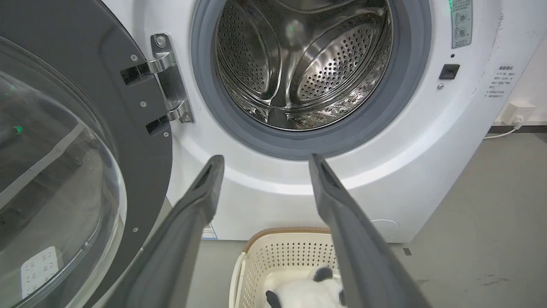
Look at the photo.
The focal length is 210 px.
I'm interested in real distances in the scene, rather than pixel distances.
Going straight from the point at (304, 111) to the point at (54, 163) covers 421 millimeters.
In terms of distance to the camera, between the point at (54, 163) and the point at (304, 111) the larger belongs to the point at (304, 111).
The distance between the lens and the point at (414, 140) is 380 millimeters.
Between the point at (497, 131) and the point at (467, 272), the one more in the foreground is the point at (467, 272).
